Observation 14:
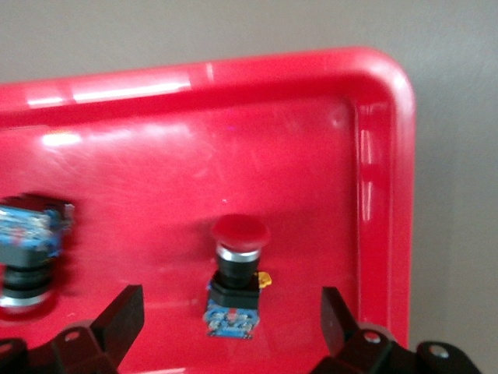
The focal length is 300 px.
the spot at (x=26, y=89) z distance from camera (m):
0.165
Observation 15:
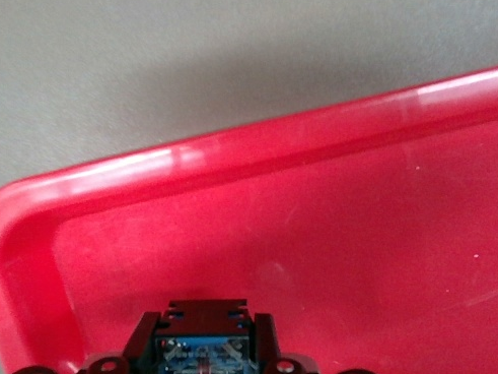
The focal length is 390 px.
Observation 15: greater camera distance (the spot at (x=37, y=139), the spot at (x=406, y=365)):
spot at (x=406, y=365)
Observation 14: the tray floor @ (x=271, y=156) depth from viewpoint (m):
0.204
